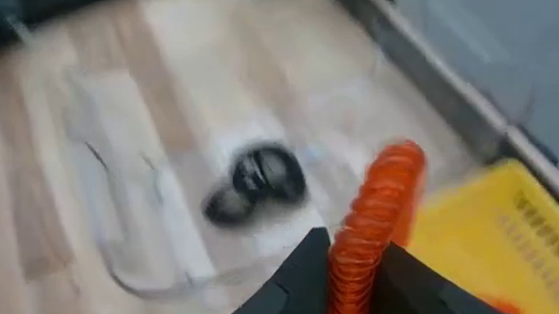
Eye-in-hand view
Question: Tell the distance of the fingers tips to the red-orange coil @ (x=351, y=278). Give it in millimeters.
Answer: 24 mm

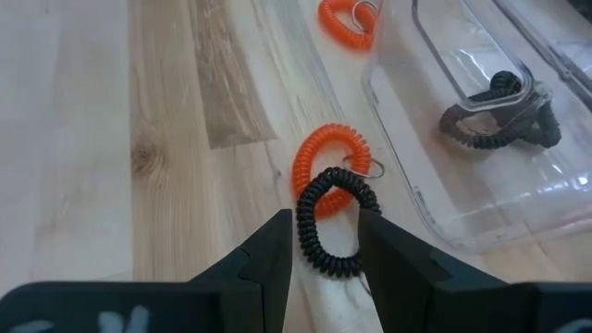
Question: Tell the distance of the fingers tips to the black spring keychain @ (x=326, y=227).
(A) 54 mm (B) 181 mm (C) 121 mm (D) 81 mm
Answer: A

